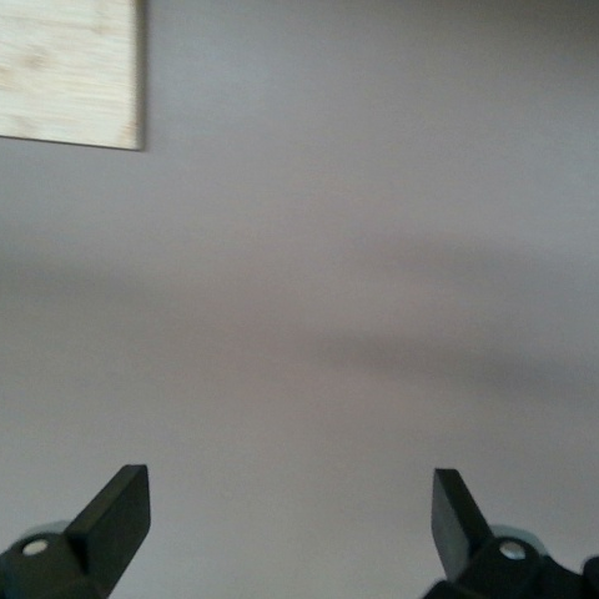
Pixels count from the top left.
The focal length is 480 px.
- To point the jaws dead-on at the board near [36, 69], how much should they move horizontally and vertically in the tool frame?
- 23.1 cm left / 22.6 cm up
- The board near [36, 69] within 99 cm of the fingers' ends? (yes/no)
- yes
